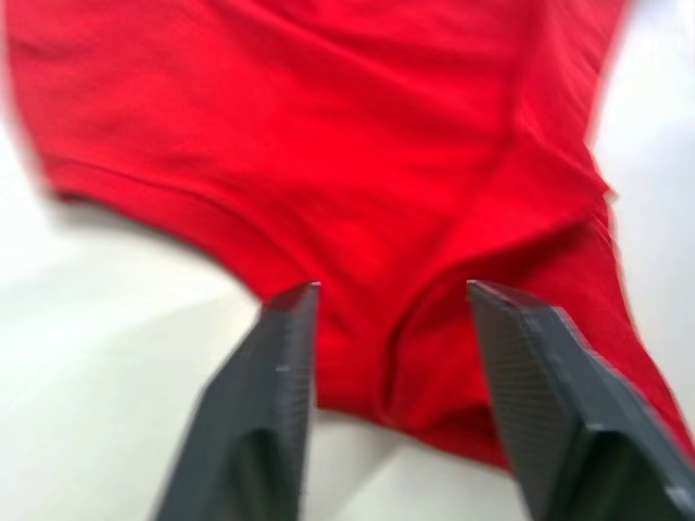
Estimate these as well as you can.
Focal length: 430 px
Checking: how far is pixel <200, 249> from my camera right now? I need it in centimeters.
13.7 cm
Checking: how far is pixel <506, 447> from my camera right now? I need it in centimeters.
7.6 cm
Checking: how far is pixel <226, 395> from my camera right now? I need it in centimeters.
6.2 cm
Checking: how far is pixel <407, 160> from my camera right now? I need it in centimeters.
16.7 cm
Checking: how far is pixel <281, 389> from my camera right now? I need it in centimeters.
6.2 cm
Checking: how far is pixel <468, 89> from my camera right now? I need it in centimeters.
19.2 cm
